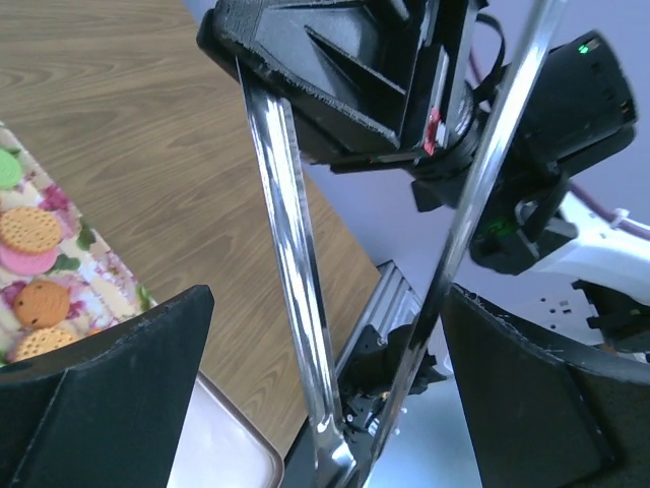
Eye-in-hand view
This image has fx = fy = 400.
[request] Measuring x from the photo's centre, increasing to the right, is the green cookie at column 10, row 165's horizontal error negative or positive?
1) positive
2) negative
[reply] 2) negative
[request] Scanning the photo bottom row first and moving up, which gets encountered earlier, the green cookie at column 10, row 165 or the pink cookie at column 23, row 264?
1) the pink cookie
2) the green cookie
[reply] 1) the pink cookie
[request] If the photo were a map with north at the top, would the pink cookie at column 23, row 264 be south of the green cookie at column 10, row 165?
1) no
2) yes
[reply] 2) yes
